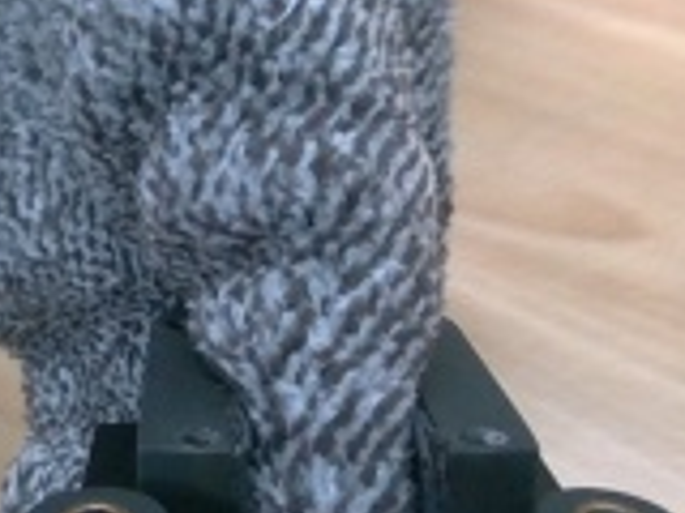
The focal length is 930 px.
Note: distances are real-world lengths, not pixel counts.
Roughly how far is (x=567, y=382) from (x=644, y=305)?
0.070 ft

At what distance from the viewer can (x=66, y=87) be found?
87 millimetres

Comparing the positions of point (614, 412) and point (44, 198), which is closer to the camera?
point (44, 198)

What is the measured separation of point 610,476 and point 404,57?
99 mm

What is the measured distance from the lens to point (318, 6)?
8.2 cm

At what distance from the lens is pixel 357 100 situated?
83 millimetres

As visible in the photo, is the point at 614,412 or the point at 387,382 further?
the point at 614,412

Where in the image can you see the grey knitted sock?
(173, 83)

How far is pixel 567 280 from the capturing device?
0.183 m

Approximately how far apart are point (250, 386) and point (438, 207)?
0.95 inches

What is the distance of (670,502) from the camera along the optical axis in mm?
157

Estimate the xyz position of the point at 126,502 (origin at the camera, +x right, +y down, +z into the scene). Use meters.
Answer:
(-0.017, 0.019, 0.070)

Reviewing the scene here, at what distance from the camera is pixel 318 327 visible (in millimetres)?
81

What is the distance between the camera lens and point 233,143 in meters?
0.083

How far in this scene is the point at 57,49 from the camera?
86 millimetres

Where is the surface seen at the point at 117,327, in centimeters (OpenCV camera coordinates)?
(-2.4, 0.8, 9.8)

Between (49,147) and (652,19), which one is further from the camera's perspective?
(652,19)

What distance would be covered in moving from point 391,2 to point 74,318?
0.148 ft
